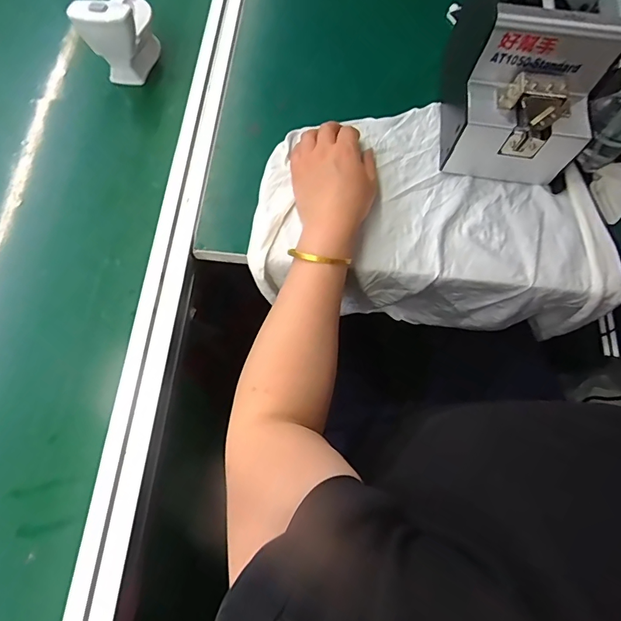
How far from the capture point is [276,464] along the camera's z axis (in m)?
0.30

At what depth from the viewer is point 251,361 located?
1.199 ft

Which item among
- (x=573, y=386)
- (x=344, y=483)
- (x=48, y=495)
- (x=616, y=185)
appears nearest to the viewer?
(x=344, y=483)

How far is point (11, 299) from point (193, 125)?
28.0 centimetres

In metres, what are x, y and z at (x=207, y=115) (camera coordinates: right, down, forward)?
(-0.124, -0.234, 0.507)

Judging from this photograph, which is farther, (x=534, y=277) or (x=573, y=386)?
(x=573, y=386)

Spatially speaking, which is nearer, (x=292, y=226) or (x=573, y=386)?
(x=292, y=226)

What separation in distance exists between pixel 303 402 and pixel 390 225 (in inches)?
8.93

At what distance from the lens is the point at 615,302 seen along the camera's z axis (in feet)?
1.55

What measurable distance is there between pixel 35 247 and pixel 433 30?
1.998 ft

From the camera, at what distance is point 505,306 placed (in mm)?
514

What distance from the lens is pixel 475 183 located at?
0.50 metres

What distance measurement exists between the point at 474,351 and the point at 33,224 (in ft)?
2.76

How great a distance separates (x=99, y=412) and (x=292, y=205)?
288 millimetres

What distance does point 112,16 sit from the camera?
1.452 feet

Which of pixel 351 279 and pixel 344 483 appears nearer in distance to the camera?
pixel 344 483

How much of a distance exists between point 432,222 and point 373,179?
0.271ft

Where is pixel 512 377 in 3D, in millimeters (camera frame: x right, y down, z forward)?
(428, 143, 942)

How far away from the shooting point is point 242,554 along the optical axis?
0.855 ft

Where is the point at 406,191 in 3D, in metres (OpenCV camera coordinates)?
(0.109, -0.135, 0.493)

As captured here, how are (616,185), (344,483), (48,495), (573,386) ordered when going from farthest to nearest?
(573,386), (616,185), (48,495), (344,483)

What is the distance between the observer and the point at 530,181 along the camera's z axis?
0.50 m

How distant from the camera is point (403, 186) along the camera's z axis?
0.49 m
